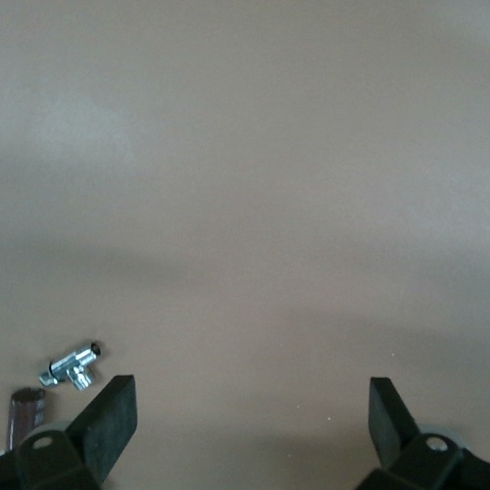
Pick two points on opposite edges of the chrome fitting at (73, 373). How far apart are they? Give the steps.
Real span ~ 3.6 cm
Endpoints: (66, 357), (81, 389)
Span in the image = sqrt((81 - 66)**2 + (389 - 357)**2) = 35 px
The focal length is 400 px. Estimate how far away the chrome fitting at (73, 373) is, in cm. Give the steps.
Depth = focal length * real span / span in the image = 400 * 3.6 / 35 = 41.1 cm
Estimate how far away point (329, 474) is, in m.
0.428
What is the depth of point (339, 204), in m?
0.386
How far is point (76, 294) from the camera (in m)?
0.392
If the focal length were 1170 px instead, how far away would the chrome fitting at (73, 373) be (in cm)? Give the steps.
Depth = focal length * real span / span in the image = 1170 * 3.6 / 35 = 120.3 cm
